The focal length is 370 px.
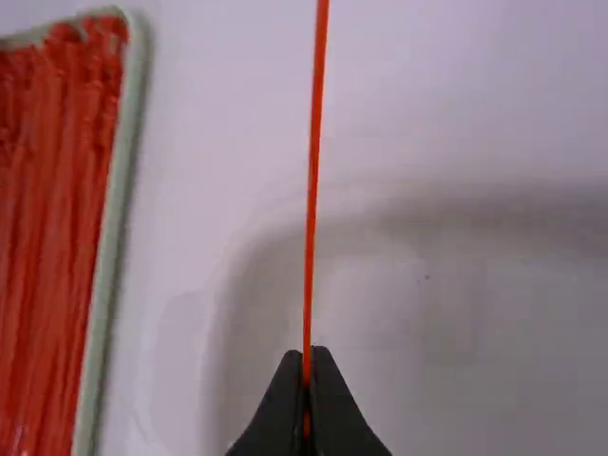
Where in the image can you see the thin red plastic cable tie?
(313, 190)

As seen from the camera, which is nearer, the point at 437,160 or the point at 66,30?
the point at 437,160

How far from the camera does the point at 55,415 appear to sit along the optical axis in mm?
227

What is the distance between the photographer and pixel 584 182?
4.69 inches

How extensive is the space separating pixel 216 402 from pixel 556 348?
5.74 inches

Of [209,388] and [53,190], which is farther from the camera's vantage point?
[53,190]

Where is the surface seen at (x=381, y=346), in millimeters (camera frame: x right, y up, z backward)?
(30, -44, -144)

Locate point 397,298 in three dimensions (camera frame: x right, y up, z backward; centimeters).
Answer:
(3.5, -2.5, -14.3)

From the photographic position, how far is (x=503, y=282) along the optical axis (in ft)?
0.417

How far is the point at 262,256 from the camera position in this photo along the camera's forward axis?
175mm

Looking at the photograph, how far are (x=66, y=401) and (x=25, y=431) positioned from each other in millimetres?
49

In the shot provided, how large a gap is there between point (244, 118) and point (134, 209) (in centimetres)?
8.8

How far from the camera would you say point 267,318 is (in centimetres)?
17.1

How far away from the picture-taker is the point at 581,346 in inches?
4.54

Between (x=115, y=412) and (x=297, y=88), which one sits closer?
(x=297, y=88)

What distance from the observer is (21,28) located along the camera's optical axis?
29.9 centimetres

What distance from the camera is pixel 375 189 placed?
0.153 meters
